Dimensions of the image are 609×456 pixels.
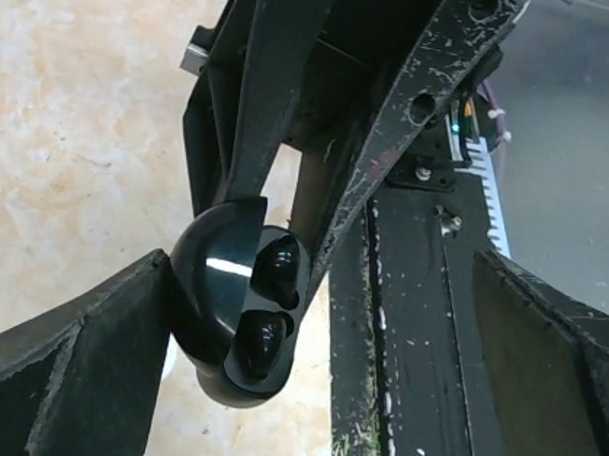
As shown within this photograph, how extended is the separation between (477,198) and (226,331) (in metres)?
0.436

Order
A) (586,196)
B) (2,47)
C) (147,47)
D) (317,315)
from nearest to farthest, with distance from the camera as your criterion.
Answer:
1. (317,315)
2. (2,47)
3. (147,47)
4. (586,196)

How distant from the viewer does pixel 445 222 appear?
499 mm

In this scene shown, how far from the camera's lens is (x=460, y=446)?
1.352 ft

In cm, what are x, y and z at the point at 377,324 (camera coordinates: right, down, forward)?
(5.7, 7.4, 44.5)

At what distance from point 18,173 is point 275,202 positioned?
0.635 feet

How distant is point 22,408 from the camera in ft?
0.249

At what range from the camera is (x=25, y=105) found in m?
0.445

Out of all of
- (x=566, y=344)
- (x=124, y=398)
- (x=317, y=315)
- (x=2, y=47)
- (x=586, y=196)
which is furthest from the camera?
(x=586, y=196)

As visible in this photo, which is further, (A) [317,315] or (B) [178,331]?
(A) [317,315]

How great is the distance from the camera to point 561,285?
0.504 m

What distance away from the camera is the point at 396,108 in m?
0.162

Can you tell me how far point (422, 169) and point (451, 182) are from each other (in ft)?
0.102

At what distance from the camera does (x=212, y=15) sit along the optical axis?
547mm

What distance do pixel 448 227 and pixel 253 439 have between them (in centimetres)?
24.1

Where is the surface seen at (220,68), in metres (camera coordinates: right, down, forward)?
(-0.028, -0.052, 0.184)

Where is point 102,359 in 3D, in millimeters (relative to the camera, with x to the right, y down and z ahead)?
(-35, 23, 102)

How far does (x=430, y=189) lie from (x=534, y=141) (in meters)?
0.158

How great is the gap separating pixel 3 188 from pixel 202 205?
28.8cm

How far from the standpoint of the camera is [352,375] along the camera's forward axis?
1.387ft

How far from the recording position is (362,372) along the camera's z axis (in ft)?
1.400

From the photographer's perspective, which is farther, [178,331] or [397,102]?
[397,102]
